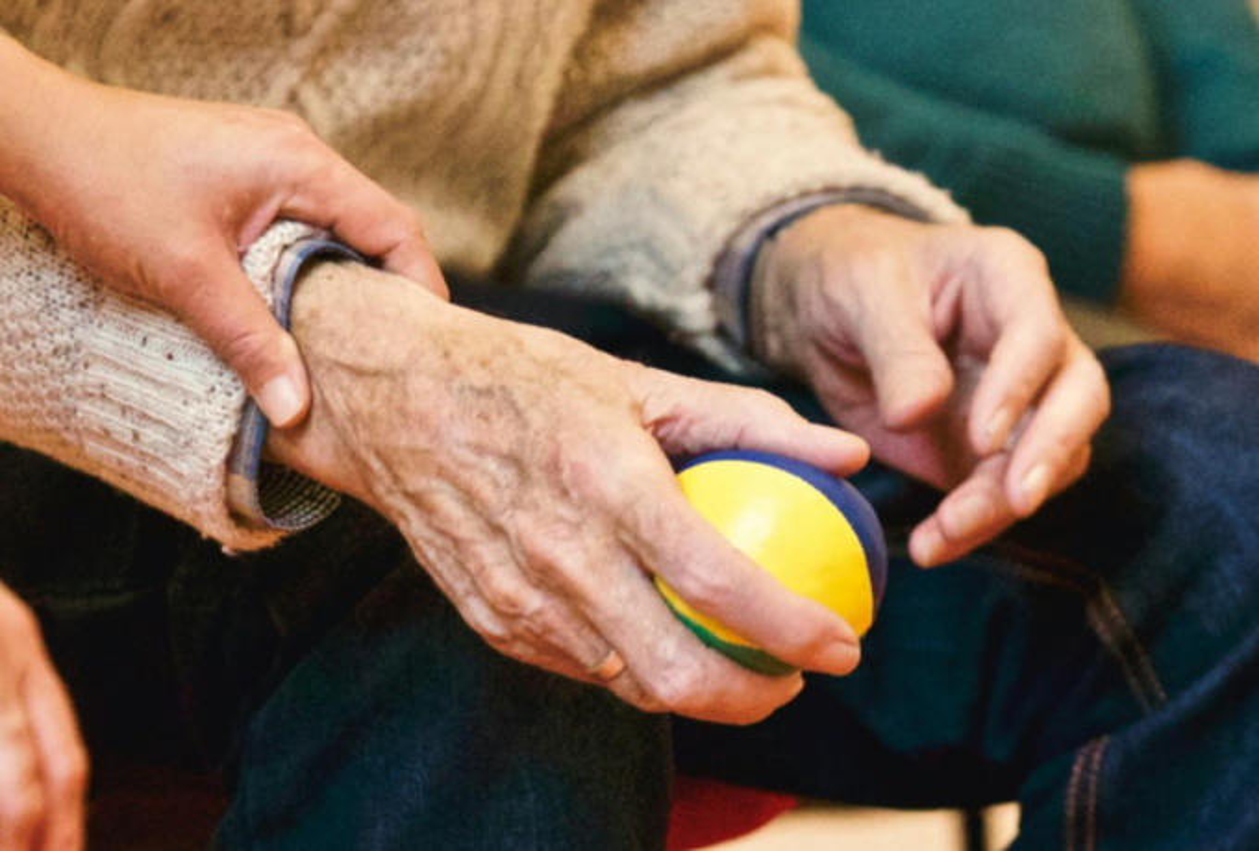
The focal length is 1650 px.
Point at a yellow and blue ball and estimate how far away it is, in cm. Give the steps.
Position in the image: (785, 541)
Edge pixels: (687, 463), (876, 611)
Size in pixels = √((876 − 687)² + (611 − 463)²) = 240 px
True size ≈ 6.3 cm
Depth = focal length × true size / size in pixels = 1650 × 6.3 / 240 = 43.3 cm
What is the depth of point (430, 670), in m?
0.48
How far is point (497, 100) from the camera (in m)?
0.60
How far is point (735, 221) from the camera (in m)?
0.61
